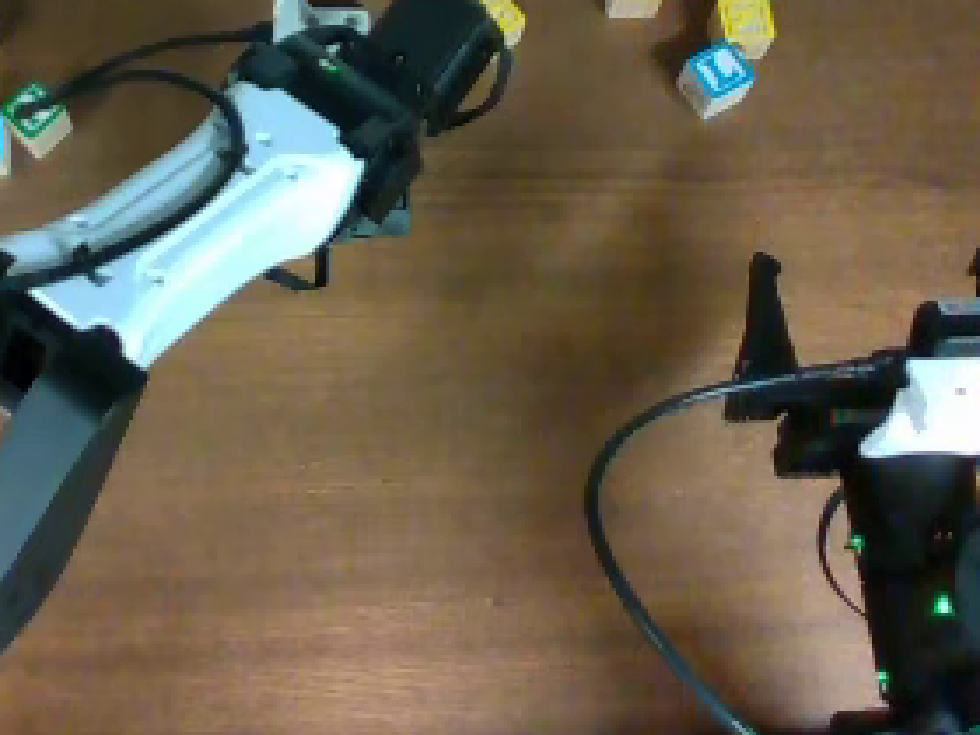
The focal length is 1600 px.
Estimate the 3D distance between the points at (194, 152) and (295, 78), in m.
0.076
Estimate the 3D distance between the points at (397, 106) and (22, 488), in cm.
25.0
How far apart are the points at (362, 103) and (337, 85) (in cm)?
1.3
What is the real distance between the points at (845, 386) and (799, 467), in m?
0.056
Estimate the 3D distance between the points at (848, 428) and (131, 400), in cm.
36.9
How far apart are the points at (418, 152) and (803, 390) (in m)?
0.205
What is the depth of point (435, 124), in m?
0.749
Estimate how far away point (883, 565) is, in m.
0.700
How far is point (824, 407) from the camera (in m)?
0.704
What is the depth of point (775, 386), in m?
0.710
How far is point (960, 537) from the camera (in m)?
0.611
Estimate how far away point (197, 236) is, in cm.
55.8
